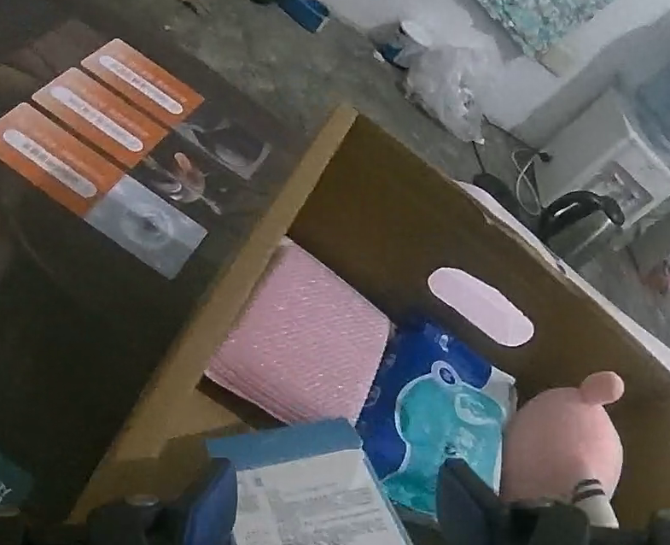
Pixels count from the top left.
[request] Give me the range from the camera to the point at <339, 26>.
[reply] 1671 mm.
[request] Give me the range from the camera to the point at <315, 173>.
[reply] 278 mm.
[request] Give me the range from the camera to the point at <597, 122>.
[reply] 1655 mm.
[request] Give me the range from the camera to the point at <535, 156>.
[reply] 1815 mm.
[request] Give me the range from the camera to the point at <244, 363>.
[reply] 308 mm.
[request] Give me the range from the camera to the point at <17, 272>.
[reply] 343 mm.
